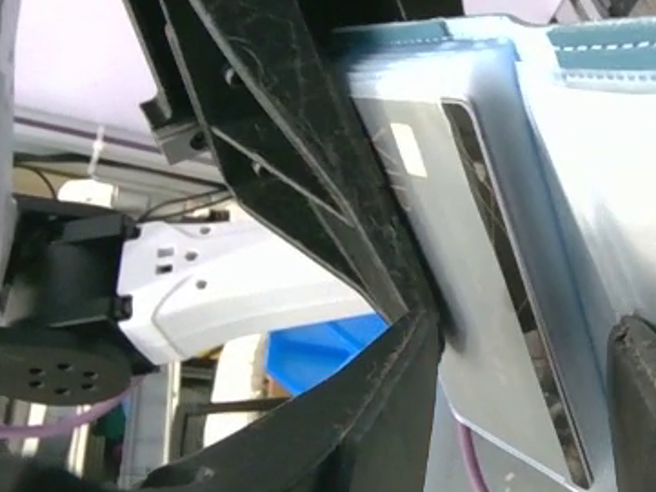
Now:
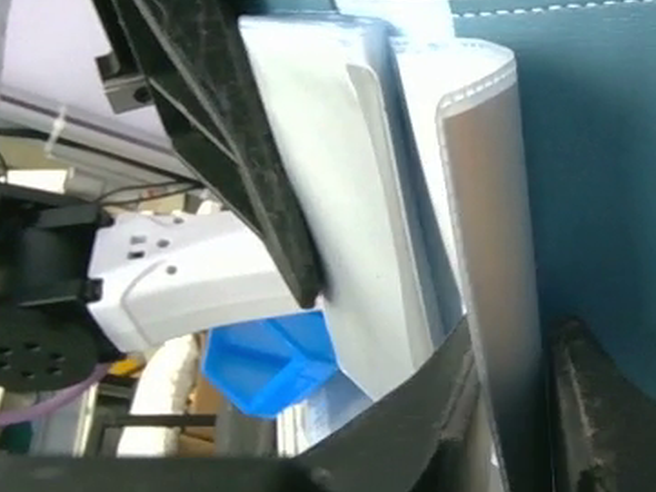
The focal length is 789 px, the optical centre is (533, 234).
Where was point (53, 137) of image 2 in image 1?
[94, 158]
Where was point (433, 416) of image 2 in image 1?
on the gripper
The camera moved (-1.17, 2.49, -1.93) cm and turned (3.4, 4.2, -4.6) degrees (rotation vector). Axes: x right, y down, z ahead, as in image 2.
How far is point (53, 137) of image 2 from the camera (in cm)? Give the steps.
Same point in image 1: (94, 158)
Lens distortion: small
With the camera's turn undone = (94, 158) rotated by (-3.4, -4.2, 4.6) degrees = (24, 164)
Disparity in x = 24 - 53 = -29 px
Pixels from centre = 24 - 533 = -509 px
Depth = (focal length · move right - pixels from centre · move ahead) / disparity = (789 · (-1.17) - (-509) · (-1.93)) / (-29) = (-923.13 - 982.37) / (-29) = -1905.5 / (-29) = 65.7 cm
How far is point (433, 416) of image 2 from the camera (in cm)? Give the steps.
Same point in image 1: it moves with the camera, so can't triangulate
Estimated depth ≈ 9.2 cm
